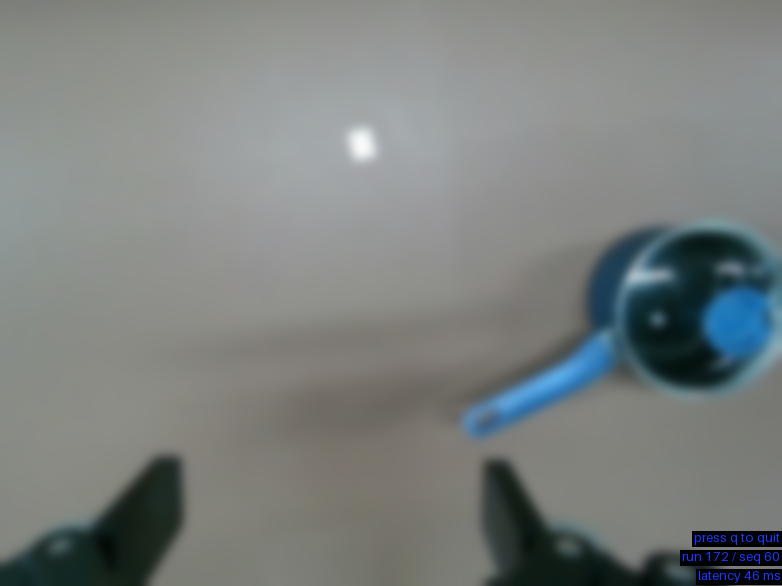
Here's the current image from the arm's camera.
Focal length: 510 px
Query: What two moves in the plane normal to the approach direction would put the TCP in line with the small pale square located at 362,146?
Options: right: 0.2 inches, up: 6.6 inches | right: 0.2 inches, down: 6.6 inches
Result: right: 0.2 inches, up: 6.6 inches
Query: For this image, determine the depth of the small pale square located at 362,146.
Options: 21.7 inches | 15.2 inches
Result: 21.7 inches
